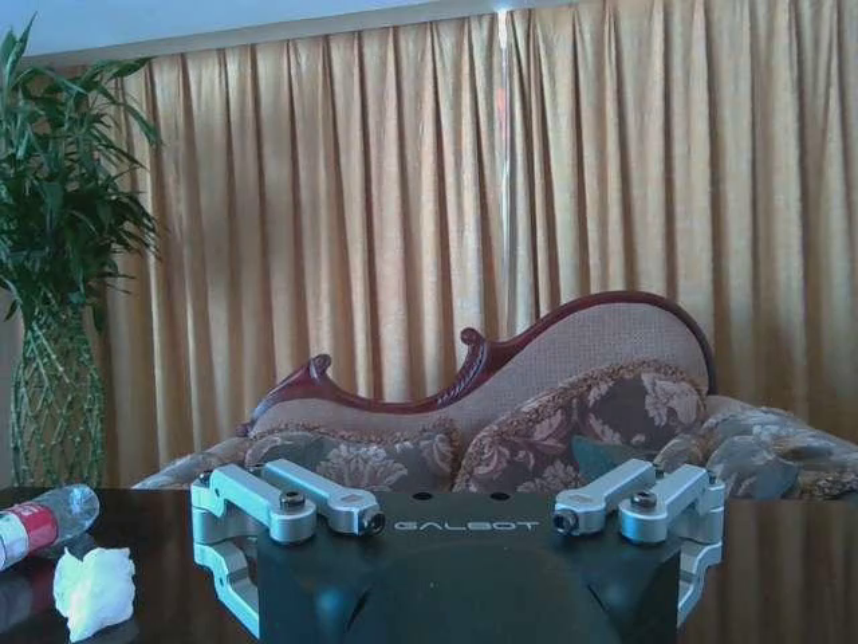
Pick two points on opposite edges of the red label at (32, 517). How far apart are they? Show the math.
True size ≈ 5.3 cm
Edge pixels: (25, 503), (47, 545)
Size in the image = √((47 − 25)² + (545 − 503)²) = 47 px
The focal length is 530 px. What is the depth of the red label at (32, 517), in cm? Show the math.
Depth = focal length × true size ÷ size in the image = 530 × 5.3 ÷ 47 = 59.8 cm
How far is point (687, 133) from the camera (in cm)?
226.7
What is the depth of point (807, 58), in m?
2.19
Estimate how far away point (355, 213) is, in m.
2.47
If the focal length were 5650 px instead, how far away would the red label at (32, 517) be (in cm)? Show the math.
Depth = focal length × true size ÷ size in the image = 5650 × 5.3 ÷ 47 = 637.1 cm
